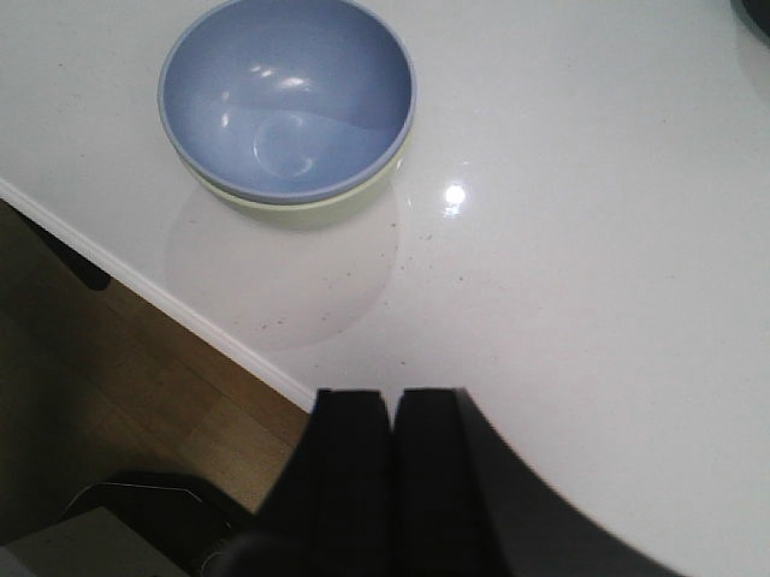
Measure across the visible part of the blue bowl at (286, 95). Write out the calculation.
True size ~ 13.3 cm
Edge pixels: (159, 102), (414, 102)
Size in pixels = 414 - 159 = 255 px
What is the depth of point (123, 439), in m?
1.173
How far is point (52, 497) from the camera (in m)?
1.122
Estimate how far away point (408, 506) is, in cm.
8.3
